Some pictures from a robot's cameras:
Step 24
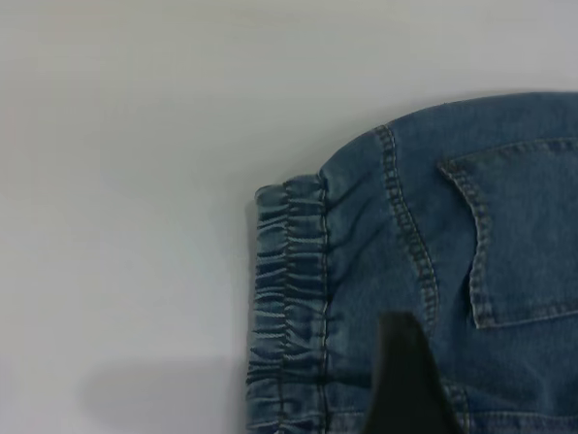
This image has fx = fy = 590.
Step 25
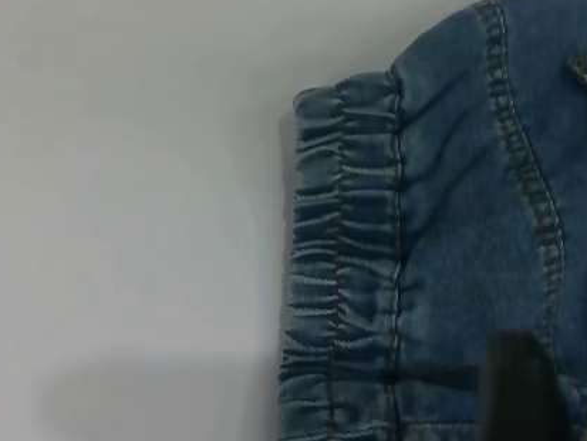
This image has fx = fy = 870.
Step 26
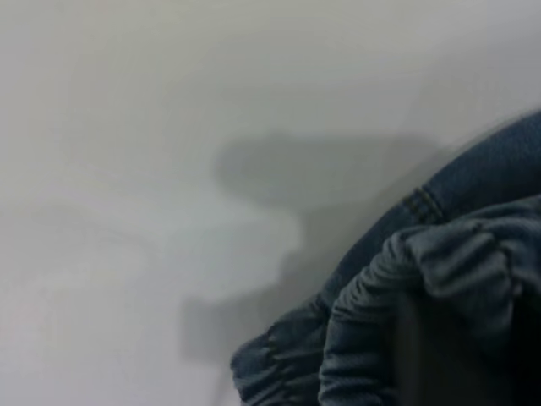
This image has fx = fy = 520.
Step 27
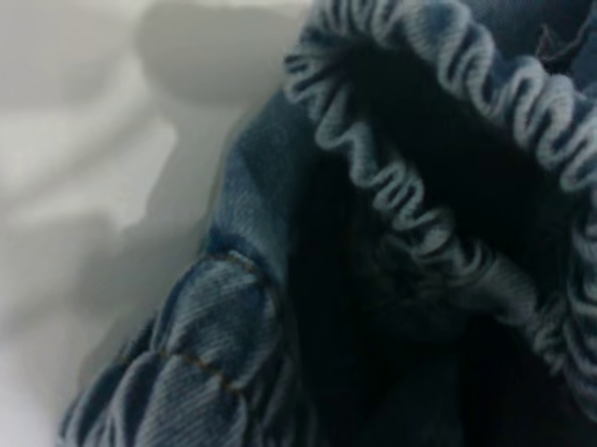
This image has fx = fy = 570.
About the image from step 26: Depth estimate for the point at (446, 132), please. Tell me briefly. Close to 215 millimetres.
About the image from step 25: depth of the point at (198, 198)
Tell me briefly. Approximately 342 millimetres.
